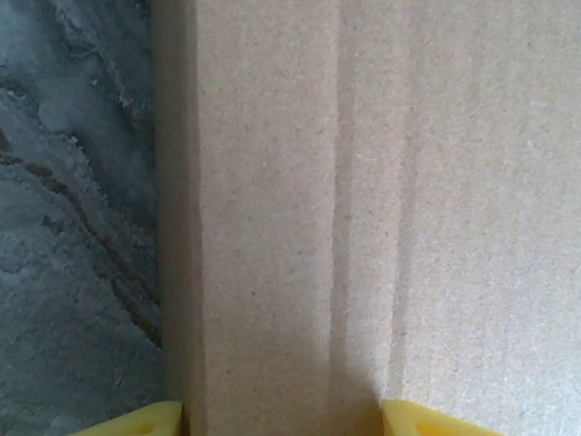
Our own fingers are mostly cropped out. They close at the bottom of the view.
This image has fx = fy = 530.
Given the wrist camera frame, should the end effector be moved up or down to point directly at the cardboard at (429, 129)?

Up

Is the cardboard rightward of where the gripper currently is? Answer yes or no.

Yes

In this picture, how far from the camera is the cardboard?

Roughly 89 mm

